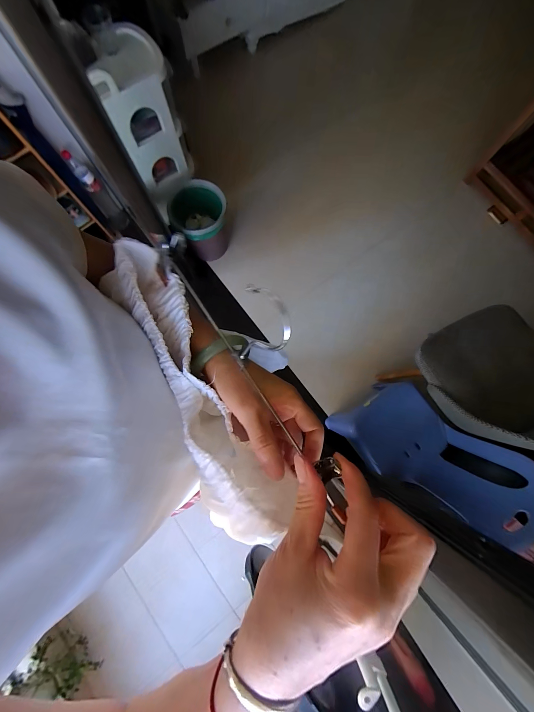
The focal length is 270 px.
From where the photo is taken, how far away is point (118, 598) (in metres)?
1.159

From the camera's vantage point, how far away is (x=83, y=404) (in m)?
0.190

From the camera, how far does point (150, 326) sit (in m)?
0.255

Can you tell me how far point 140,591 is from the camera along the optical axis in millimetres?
1176

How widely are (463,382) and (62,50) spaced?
1335 mm

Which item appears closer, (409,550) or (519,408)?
(409,550)

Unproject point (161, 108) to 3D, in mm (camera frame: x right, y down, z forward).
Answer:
(-386, -910, 998)

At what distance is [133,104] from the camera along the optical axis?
0.930 metres

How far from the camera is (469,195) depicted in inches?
65.25

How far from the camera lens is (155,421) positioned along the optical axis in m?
0.256

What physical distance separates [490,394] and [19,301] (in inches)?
46.03

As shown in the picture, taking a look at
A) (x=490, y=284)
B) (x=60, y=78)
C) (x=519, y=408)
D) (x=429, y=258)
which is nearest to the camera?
(x=60, y=78)

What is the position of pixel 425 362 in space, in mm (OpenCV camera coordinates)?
(577, 23, 989)

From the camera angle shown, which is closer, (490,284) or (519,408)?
(519,408)

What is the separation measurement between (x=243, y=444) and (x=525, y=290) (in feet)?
6.906

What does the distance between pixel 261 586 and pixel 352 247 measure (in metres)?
2.327

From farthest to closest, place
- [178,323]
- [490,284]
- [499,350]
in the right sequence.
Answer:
[490,284] → [499,350] → [178,323]

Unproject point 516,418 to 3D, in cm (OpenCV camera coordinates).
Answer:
(76.7, 19.3, 83.8)

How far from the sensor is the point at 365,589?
0.142m

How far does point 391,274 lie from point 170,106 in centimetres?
183.8

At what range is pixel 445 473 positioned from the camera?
3.191 feet

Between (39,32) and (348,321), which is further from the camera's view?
(348,321)

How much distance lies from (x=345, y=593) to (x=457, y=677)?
3.552 feet
